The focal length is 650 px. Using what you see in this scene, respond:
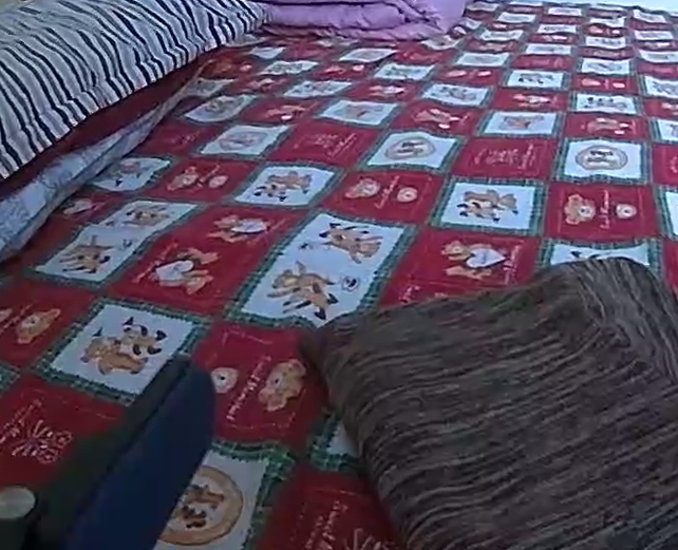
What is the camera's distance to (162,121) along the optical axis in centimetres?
78.0

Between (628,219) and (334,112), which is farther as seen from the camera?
(334,112)

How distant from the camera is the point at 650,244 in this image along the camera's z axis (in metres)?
0.456

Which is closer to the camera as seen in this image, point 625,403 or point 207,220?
point 625,403

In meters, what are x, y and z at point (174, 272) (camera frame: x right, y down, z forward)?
(-0.123, 0.001, 0.472)

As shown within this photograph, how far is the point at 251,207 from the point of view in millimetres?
567

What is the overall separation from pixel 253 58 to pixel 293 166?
449 millimetres

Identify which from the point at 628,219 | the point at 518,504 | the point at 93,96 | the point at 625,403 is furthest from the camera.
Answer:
the point at 93,96

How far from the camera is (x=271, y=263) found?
473mm

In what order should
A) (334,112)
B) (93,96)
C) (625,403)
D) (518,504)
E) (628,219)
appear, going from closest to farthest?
(518,504)
(625,403)
(628,219)
(93,96)
(334,112)

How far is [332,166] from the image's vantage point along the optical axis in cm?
63.1

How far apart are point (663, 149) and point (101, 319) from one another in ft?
1.764

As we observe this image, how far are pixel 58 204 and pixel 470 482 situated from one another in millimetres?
469

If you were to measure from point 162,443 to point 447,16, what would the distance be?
1.108 meters

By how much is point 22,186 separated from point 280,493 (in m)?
0.351

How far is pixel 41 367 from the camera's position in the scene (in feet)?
1.252

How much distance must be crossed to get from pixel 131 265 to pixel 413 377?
26.9 centimetres

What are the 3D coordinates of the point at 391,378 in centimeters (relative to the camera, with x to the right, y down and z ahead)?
(2.4, 5.0, 30.9)

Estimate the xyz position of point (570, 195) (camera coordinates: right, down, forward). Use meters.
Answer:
(0.203, -0.068, 0.538)

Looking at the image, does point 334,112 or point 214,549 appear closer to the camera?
point 214,549

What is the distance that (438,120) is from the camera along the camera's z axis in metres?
0.702

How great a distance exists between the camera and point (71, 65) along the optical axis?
561 millimetres

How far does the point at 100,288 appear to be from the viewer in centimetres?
45.7
